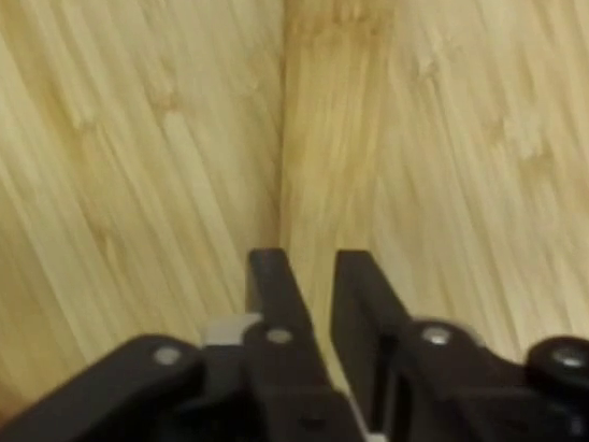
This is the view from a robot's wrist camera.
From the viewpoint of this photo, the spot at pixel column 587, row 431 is 12.3cm away.
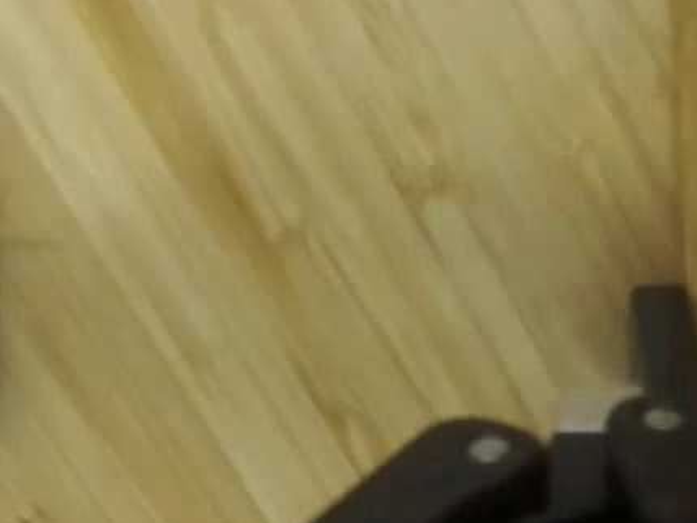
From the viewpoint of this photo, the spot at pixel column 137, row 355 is 18.7cm away.
